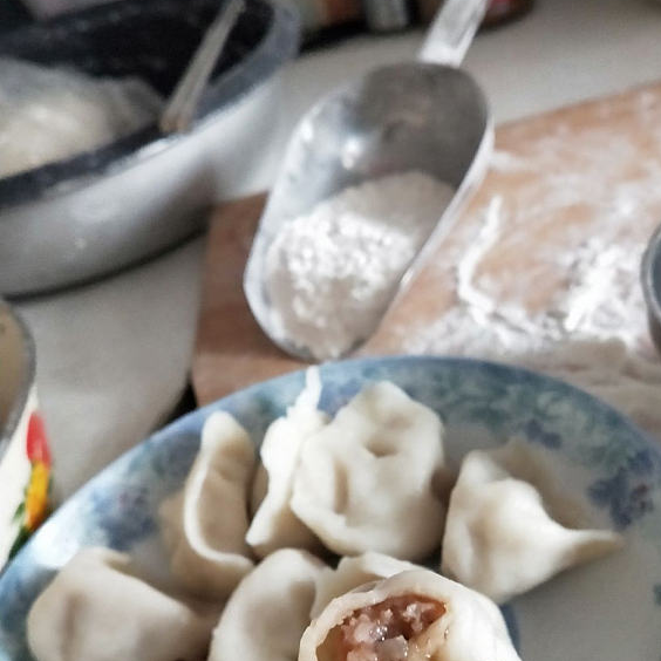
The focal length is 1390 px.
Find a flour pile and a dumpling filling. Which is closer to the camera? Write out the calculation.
Flour pile: pixel (348, 259), depth ≈ 49.2 cm
Dumpling filling: pixel (379, 649), depth ≈ 32.8 cm
Comparison: 32.8 < 49.2
Closer: dumpling filling
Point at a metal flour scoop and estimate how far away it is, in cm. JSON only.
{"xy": [384, 143], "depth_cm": 55.9}
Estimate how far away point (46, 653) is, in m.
0.392
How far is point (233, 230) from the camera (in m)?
0.547
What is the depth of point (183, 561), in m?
0.410
